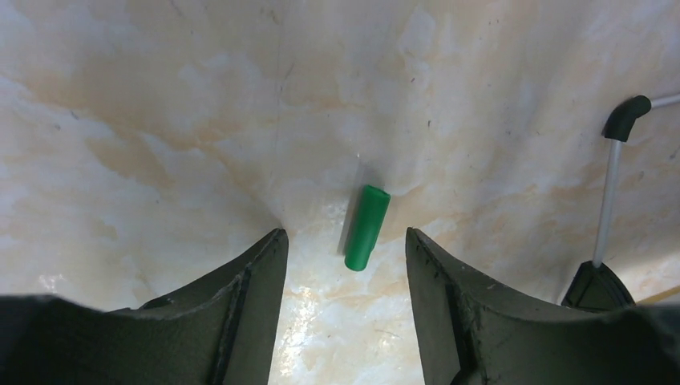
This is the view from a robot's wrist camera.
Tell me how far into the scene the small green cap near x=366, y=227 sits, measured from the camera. 6.1in
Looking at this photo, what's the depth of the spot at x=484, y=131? 6.3in
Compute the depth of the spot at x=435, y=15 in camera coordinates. 5.1in
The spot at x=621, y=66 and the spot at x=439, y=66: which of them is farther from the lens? The spot at x=621, y=66
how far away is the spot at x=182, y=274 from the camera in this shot 5.8in
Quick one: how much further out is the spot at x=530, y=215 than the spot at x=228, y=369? 4.8in
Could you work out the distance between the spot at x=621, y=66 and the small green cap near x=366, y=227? 5.8in
